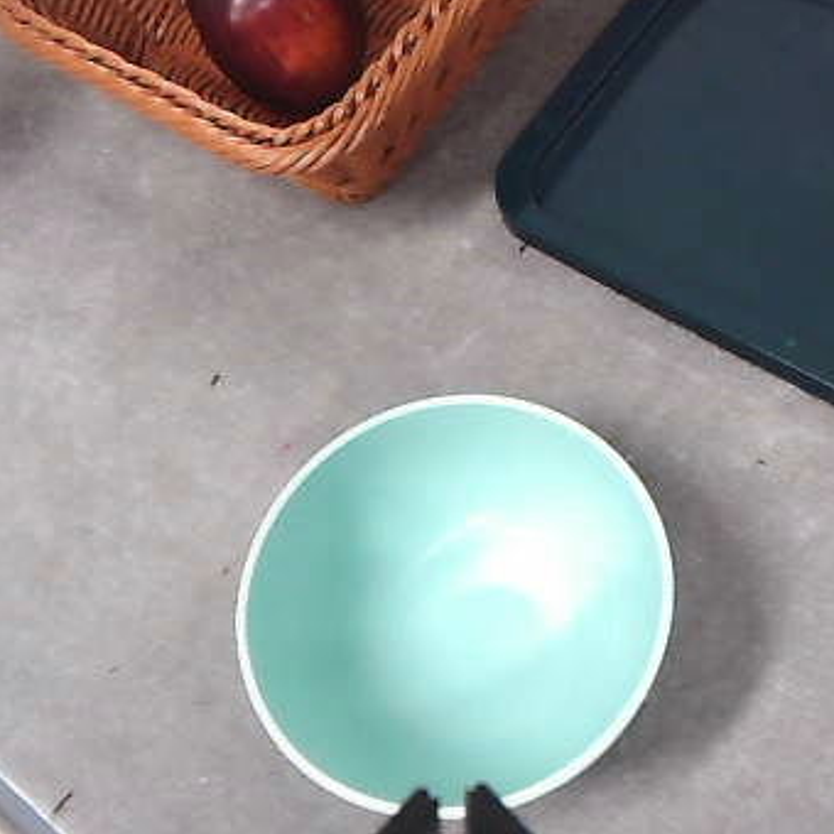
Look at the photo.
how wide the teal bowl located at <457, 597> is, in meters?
roughly 0.115 meters
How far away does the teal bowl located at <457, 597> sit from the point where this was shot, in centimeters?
34.7 centimeters.
